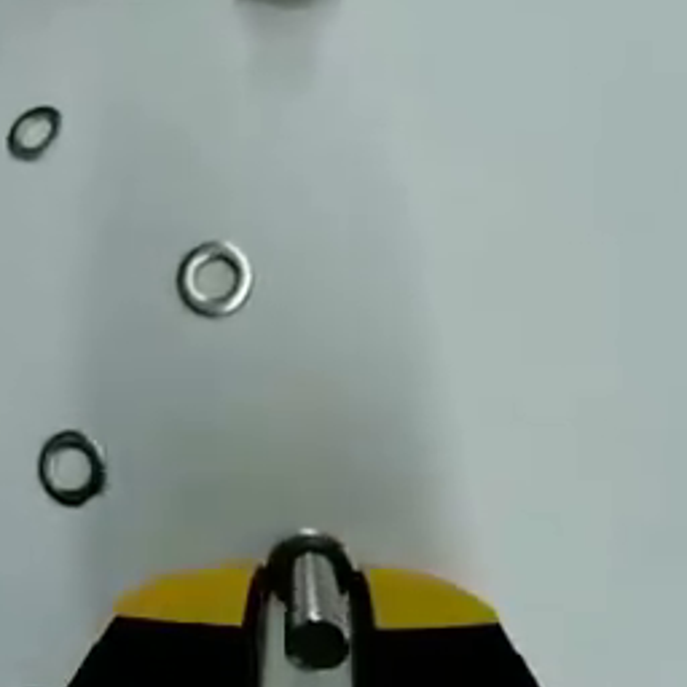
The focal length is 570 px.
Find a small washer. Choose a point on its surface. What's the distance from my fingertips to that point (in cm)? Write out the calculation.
Where the fingertips would meet: at (301, 582), depth ≈ 12.5 cm
Small washer: at (213, 256), depth ≈ 14.4 cm
Ahead = object depth - fingertip depth = 14.4 - 12.5 = 1.9 cm
Right of the fingertips ≈ -2.2 cm
Down from the fingertips ≈ -7.9 cm
Distance = sqrt(ahead^2 + right^2 + down^2) = sqrt(1.9^2 + (-2.2)^2 + (-7.9)^2) = 8.4 cm
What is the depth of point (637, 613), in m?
0.119
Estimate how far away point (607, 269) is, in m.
0.141
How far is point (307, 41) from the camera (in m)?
0.160
